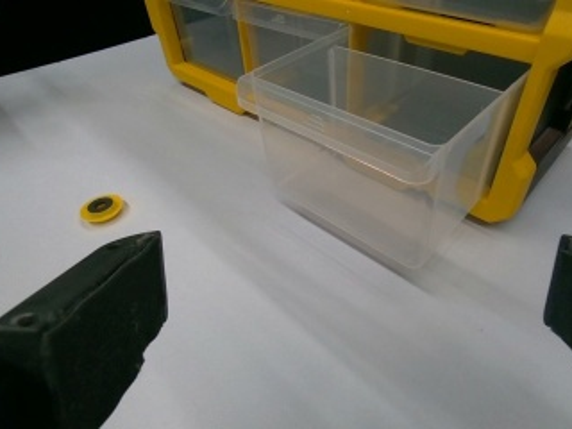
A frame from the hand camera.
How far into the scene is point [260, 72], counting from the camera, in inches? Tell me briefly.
The distance between the lens and point [260, 72] is 8.5in.
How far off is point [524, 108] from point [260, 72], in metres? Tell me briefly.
As the crow flies, point [260, 72] to point [524, 108] is 0.142m.
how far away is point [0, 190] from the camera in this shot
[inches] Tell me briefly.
Measured from the camera, point [0, 190] is 13.1in away.
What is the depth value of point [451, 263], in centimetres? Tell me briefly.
Point [451, 263] lies at roughly 23.0cm from the camera.
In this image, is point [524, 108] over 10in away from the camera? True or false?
False.
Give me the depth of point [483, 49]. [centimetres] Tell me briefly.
The z-distance from the camera to point [483, 49] is 19.6cm.
